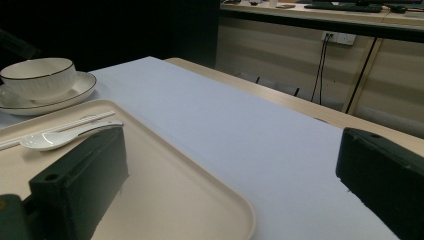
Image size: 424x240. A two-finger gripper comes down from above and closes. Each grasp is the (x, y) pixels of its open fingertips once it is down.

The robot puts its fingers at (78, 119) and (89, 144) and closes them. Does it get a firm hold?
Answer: No

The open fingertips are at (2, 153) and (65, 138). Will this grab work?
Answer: No

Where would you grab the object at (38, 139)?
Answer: [[43, 131], [51, 154]]

